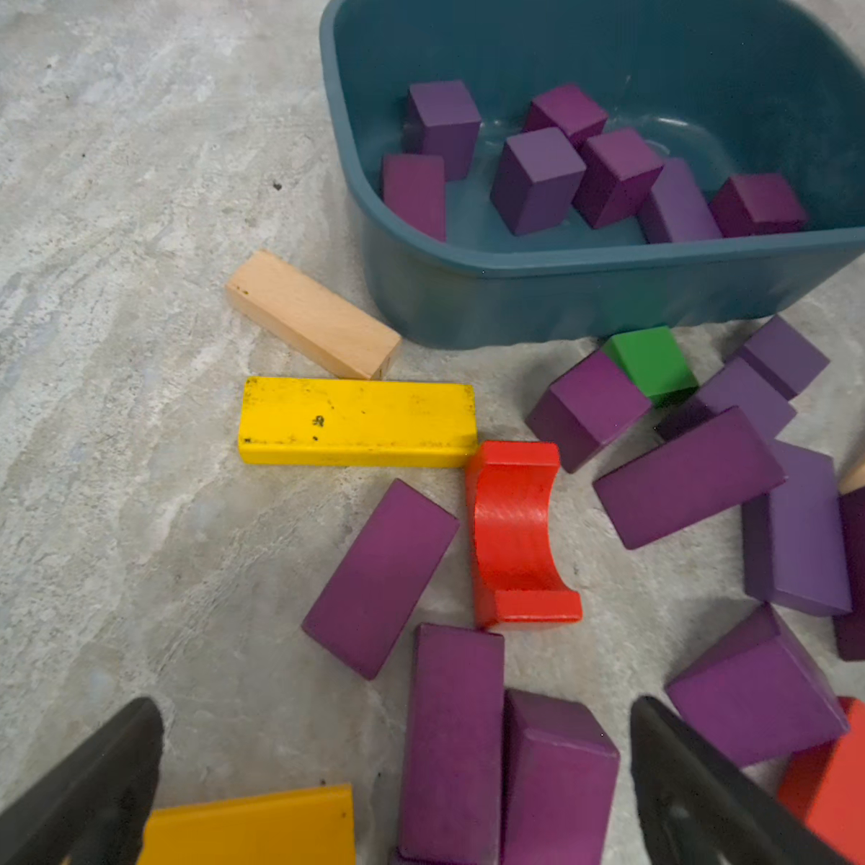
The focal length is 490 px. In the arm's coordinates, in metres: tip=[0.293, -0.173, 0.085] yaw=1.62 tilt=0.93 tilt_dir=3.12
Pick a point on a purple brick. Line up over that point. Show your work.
Purple brick: at (366, 602)
Going straight down, the gripper lands at: (378, 706)
Offset right in the picture ≈ -0.006 m
Offset up in the picture ≈ 0.028 m
Picture right, in the arm's axes = (cos(yaw), sin(yaw)) = (cos(1.62), sin(1.62)) = (-0.049, 0.999)
Picture up, in the arm's axes = (-sin(yaw), cos(yaw)) = (-0.999, -0.049)
Move = offset right · picture right + offset up · picture up = -0.006 · (-0.049, 0.999) + 0.028 · (-0.999, -0.049) = (-0.028, -0.007) m
Target = tip + move = (0.293, -0.173) + (-0.028, -0.007) = (0.265, -0.180) m
Length of the move = √((-0.028)² + (-0.007)²) = 0.029 m
Lined up before the move (within 0.02 m)? 0.029 ≥ 0.02, so no
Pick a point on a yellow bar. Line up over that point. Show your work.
Yellow bar: at (313, 422)
Going straight down, the gripper lands at: (378, 706)
Offset right in the picture ≈ -0.027 m
Offset up in the picture ≈ 0.088 m
Picture right, in the arm's axes = (cos(yaw), sin(yaw)) = (cos(1.62), sin(1.62)) = (-0.049, 0.999)
Picture up, in the arm's axes = (-sin(yaw), cos(yaw)) = (-0.999, -0.049)
Move = offset right · picture right + offset up · picture up = -0.027 · (-0.049, 0.999) + 0.088 · (-0.999, -0.049) = (-0.087, -0.031) m
Target = tip + move = (0.293, -0.173) + (-0.087, -0.031) = (0.206, -0.204) m
Length of the move = √((-0.087)² + (-0.031)²) = 0.092 m
Lined up before the move (within 0.02 m)? 0.092 ≥ 0.02, so no
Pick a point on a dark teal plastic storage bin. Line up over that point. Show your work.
Dark teal plastic storage bin: at (732, 79)
Going straight down, the gripper lands at: (378, 706)
Offset right in the picture ≈ 0.185 m
Offset up in the picture ≈ 0.280 m
Picture right, in the arm's axes = (cos(yaw), sin(yaw)) = (cos(1.62), sin(1.62)) = (-0.049, 0.999)
Picture up, in the arm's axes = (-sin(yaw), cos(yaw)) = (-0.999, -0.049)
Move = offset right · picture right + offset up · picture up = 0.185 · (-0.049, 0.999) + 0.280 · (-0.999, -0.049) = (-0.289, 0.171) m
Target = tip + move = (0.293, -0.173) + (-0.289, 0.171) = (0.004, -0.002) m
Length of the move = √((-0.289)² + 0.171²) = 0.336 m
Lined up before the move (within 0.02 m)? 0.336 ≥ 0.02, so no
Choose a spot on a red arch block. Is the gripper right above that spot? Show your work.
Red arch block: at (525, 596)
Going straight down, the gripper lands at: (378, 706)
Offset right in the picture ≈ 0.043 m
Offset up in the picture ≈ 0.029 m
Picture right, in the arm's axes = (cos(yaw), sin(yaw)) = (cos(1.62), sin(1.62)) = (-0.049, 0.999)
Picture up, in the arm's axes = (-sin(yaw), cos(yaw)) = (-0.999, -0.049)
Move = offset right · picture right + offset up · picture up = 0.043 · (-0.049, 0.999) + 0.029 · (-0.999, -0.049) = (-0.031, 0.042) m
Target = tip + move = (0.293, -0.173) + (-0.031, 0.042) = (0.262, -0.131) m
Length of the move = √((-0.031)² + 0.042²) = 0.052 m
Lined up (within 0.02 m)? 0.052 ≥ 0.02, so no
